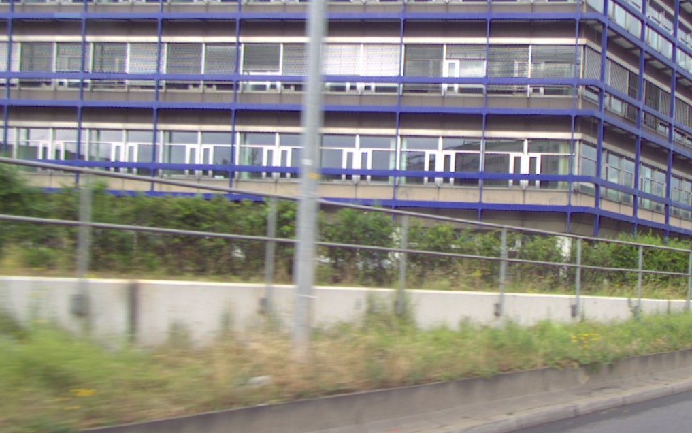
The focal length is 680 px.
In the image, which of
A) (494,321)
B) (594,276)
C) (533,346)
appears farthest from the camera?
(594,276)

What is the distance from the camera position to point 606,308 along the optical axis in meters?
11.8

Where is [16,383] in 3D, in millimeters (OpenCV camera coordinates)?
(-2401, 1182, 5040)

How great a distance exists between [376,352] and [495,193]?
875 inches

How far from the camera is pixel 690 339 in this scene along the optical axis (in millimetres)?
10056

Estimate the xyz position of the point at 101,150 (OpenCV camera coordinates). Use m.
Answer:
(-11.35, -2.89, 32.77)

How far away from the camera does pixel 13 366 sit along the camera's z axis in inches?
208

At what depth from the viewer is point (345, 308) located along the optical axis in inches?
330

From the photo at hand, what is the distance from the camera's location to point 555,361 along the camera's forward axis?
25.4ft

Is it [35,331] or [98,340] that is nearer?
[35,331]

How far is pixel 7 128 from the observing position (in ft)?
106

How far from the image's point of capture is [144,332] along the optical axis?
22.7ft

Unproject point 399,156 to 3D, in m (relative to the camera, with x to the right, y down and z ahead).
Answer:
(2.31, -2.44, 29.07)

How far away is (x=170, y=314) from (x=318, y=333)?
5.30ft

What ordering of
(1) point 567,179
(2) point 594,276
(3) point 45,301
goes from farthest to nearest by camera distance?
(1) point 567,179 → (2) point 594,276 → (3) point 45,301

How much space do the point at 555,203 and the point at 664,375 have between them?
60.9ft

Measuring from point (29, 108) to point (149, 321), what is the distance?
2931 centimetres

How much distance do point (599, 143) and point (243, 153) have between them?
15378mm

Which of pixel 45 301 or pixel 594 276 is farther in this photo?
pixel 594 276

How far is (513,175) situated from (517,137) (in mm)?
2050

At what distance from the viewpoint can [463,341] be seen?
7.91m

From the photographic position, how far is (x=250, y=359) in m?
6.48

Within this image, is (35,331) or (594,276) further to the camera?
(594,276)
